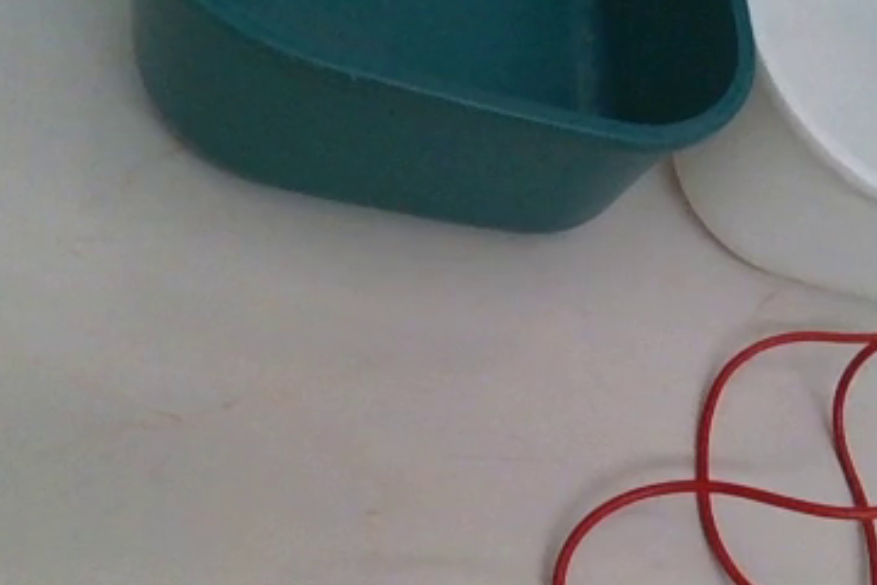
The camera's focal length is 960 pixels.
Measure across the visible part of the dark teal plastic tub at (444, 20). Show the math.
True span ≈ 15.6 cm
Opposite edges: (135, 28), (749, 28)
Apparent span = 749 − 135 = 614 px
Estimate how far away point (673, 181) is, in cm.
32.2
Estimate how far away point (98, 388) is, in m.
0.216
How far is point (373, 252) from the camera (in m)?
0.261
